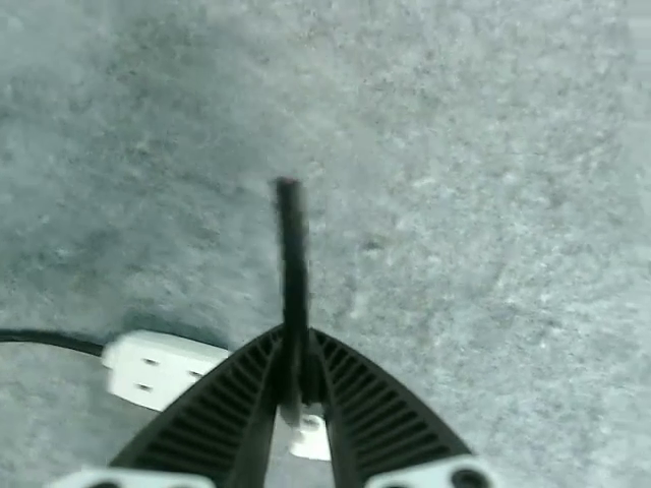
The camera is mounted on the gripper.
Query: Along the viewing direction, how far away is the spot at (x=601, y=235)? Round it. Tell me briefly.
Result: 21 centimeters, roughly.
Query: If you stretched a string from the white outlet socket at (x=163, y=368) straight to the spot at (x=117, y=119), how long would it be? Round it. Tell me briefly.
Result: Just about 12 centimeters.
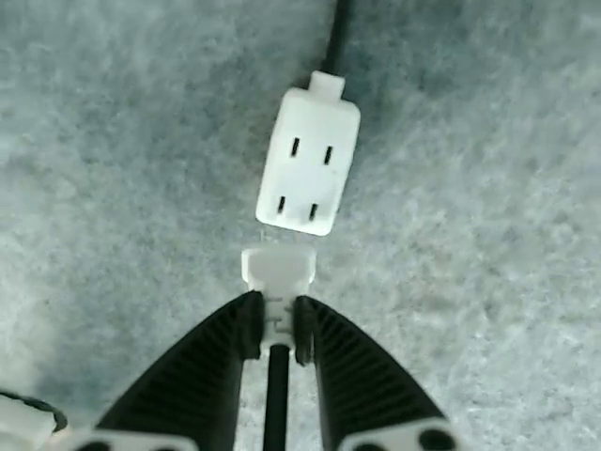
Query: Along the viewing direction, how far away is the spot at (x=402, y=390)? Round it. Tell me briefly.
Result: 9 centimeters, roughly.
Query: If you stretched a string from the spot at (x=323, y=54) straight to the spot at (x=301, y=148), how long would it be? Round it. Tell me briefly.
Result: Just about 3 centimeters.
